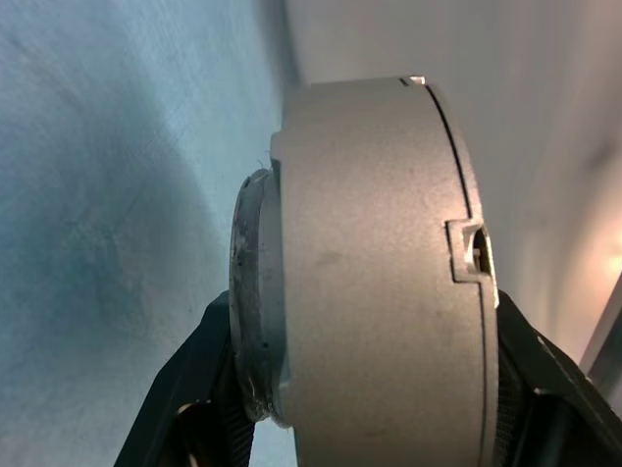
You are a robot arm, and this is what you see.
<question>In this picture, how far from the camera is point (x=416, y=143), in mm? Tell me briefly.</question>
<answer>Point (x=416, y=143) lies at roughly 66 mm from the camera.</answer>
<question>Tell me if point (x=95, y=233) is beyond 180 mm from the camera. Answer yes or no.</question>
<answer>No</answer>
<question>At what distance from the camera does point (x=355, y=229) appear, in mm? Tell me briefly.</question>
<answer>The range from the camera to point (x=355, y=229) is 60 mm.</answer>
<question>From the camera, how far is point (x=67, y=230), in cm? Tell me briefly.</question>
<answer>In camera coordinates, point (x=67, y=230) has a depth of 12.2 cm.</answer>
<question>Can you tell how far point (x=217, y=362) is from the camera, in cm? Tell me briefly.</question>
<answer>Looking through the camera, point (x=217, y=362) is about 6.7 cm away.</answer>
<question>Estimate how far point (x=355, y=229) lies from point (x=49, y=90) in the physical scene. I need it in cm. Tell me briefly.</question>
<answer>The Euclidean distance from point (x=49, y=90) to point (x=355, y=229) measures 11.6 cm.</answer>
